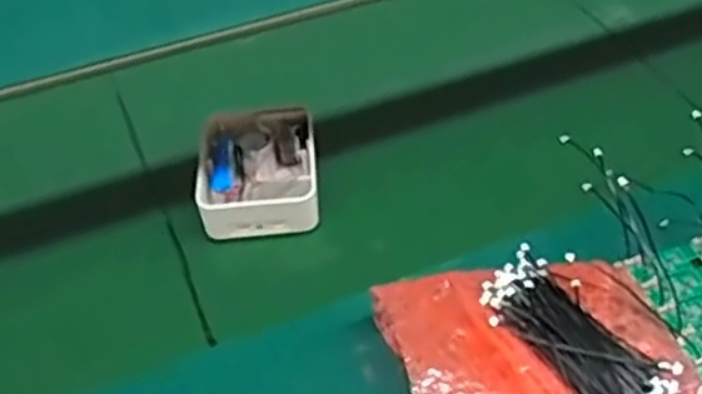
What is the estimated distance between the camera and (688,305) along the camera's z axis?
62.2cm

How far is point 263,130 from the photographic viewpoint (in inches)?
30.19

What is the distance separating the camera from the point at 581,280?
60.5 cm

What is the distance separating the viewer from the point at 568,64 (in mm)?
892

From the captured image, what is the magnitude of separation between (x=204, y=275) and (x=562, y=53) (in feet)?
1.531

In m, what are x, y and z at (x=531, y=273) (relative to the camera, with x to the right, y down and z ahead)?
(0.129, 0.055, 0.605)

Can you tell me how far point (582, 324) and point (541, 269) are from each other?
0.190 feet

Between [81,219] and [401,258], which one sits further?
[81,219]

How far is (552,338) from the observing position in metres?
0.557

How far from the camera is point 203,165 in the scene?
0.753m

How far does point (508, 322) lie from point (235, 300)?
9.12 inches

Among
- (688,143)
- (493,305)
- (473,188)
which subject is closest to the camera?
(493,305)

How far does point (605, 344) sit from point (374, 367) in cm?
16.2

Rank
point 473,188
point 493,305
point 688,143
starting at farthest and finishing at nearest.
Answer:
point 473,188
point 688,143
point 493,305

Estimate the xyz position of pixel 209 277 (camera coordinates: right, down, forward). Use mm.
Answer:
(-116, 66, 707)

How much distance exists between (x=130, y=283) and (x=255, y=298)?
104 mm

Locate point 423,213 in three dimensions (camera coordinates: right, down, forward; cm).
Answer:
(6.1, 1.4, 71.8)

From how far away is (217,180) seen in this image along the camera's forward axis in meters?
0.739

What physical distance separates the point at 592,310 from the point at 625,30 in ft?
1.406

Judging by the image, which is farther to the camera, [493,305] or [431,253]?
[431,253]

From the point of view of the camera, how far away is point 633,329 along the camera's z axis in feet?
1.899

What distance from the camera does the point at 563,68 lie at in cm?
89.0

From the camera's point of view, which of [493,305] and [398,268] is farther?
[398,268]
